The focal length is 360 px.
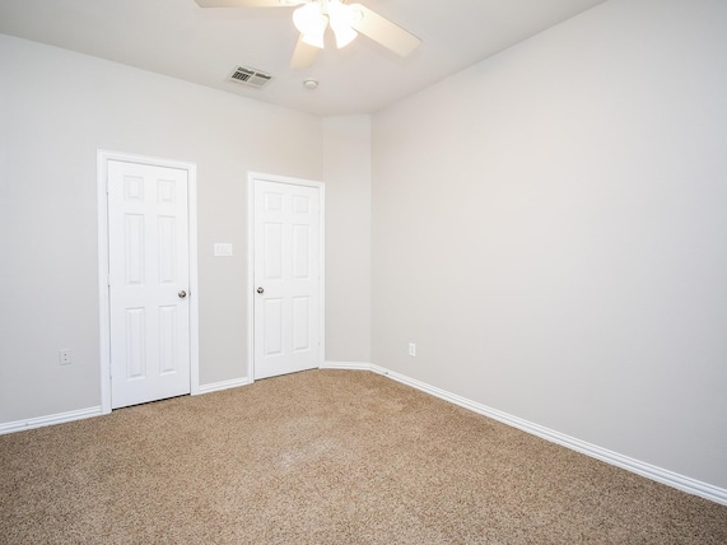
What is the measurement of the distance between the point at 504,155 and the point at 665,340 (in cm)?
159

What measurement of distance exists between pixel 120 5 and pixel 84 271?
1874mm

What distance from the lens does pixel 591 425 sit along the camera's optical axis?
2371 millimetres

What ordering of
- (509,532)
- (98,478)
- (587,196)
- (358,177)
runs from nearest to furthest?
(509,532) → (98,478) → (587,196) → (358,177)

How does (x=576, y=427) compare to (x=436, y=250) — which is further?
(x=436, y=250)

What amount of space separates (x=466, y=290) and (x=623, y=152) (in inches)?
55.6

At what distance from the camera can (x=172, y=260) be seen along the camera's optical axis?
314 cm

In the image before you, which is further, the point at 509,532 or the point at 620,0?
the point at 620,0

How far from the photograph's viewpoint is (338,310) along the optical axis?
407 centimetres

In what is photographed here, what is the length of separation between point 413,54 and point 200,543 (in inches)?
132

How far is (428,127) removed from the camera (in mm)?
3391

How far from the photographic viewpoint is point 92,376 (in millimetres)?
2790

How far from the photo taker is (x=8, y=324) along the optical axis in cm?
246

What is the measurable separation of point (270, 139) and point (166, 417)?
272cm

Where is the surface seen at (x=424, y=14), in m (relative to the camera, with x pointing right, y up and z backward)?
(0.39, 1.68, -2.37)

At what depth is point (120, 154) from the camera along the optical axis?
2.87 meters

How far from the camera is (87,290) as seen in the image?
2760mm

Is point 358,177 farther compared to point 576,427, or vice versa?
point 358,177

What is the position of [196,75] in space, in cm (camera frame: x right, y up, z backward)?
(-145, 171, -308)

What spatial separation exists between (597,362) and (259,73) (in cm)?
336

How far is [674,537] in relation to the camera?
1.69m

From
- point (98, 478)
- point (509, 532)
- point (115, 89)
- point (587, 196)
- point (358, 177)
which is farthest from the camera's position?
point (358, 177)

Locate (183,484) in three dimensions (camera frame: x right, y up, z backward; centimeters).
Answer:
(-100, -118, -197)
